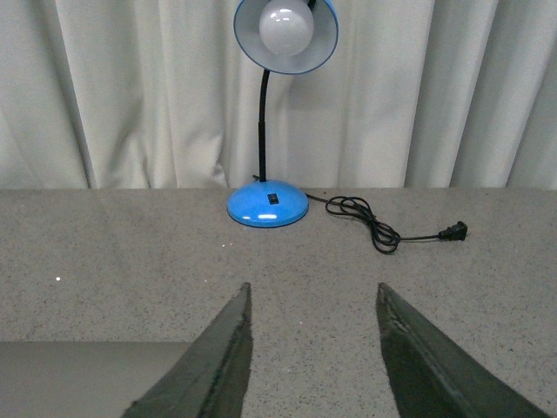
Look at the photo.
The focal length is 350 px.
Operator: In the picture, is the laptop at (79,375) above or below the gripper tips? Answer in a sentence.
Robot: The laptop at (79,375) appears below the gripper tips in the picture.
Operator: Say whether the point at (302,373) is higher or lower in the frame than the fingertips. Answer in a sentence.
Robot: The point at (302,373) is lower in the frame.
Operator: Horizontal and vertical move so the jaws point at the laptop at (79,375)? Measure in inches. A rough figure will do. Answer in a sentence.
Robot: Translate 8 inches to the left and 9 inches down.
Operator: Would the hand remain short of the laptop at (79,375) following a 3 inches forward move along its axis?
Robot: yep
